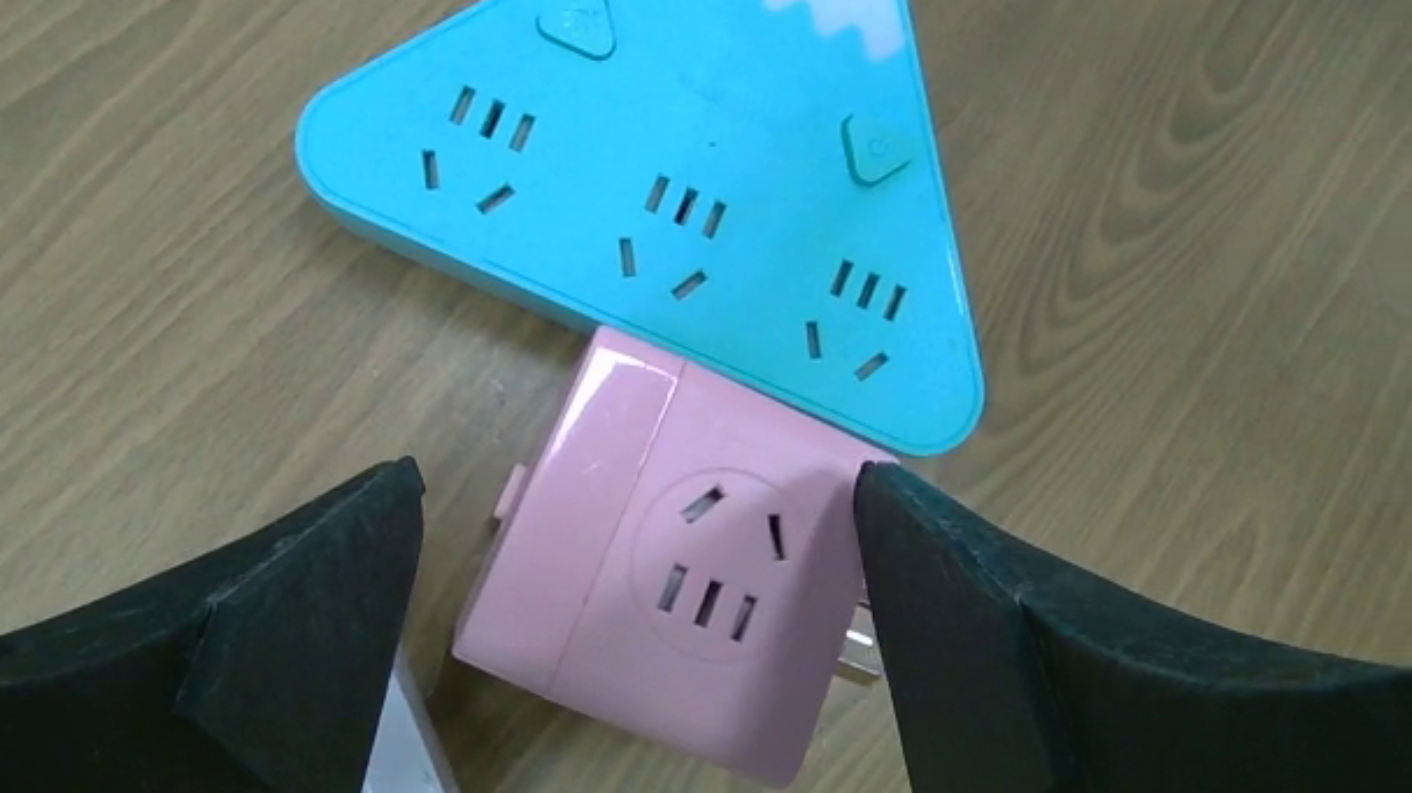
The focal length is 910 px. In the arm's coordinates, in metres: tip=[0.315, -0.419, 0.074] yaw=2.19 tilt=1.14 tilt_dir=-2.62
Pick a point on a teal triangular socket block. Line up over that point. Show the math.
Teal triangular socket block: pixel (668, 156)
Going straight down, the gripper lands at: (638, 477)
Error right in the image: about 0.009 m
Error up in the image: about 0.067 m
Image right, in the arm's axes = (cos(yaw), sin(yaw)) = (cos(2.19), sin(2.19)) = (-0.580, 0.814)
Image up, in the arm's axes = (-sin(yaw), cos(yaw)) = (-0.814, -0.580)
Move = error right * image right + error up * image up = 0.009 * (-0.580, 0.814) + 0.067 * (-0.814, -0.580) = (-0.060, -0.032) m
New position = tip + move = (0.315, -0.419) + (-0.060, -0.032) = (0.255, -0.451) m
Length of the move = sqrt((-0.060)^2 + (-0.032)^2) = 0.068 m
Already lined up (within 0.02 m)? 0.068 >= 0.02, so no
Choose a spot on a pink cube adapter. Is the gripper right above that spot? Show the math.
Pink cube adapter: pixel (668, 577)
Going straight down, the gripper lands at: (638, 477)
Error right in the image: about 0.003 m
Error up in the image: about -0.016 m
Image right, in the arm's axes = (cos(yaw), sin(yaw)) = (cos(2.19), sin(2.19)) = (-0.580, 0.814)
Image up, in the arm's axes = (-sin(yaw), cos(yaw)) = (-0.814, -0.580)
Move = error right * image right + error up * image up = 0.003 * (-0.580, 0.814) + (-0.016) * (-0.814, -0.580) = (0.011, 0.012) m
New position = tip + move = (0.315, -0.419) + (0.011, 0.012) = (0.326, -0.407) m
Length of the move = sqrt(0.011^2 + 0.012^2) = 0.016 m
Lined up (within 0.02 m)? 0.016 < 0.02, so yes
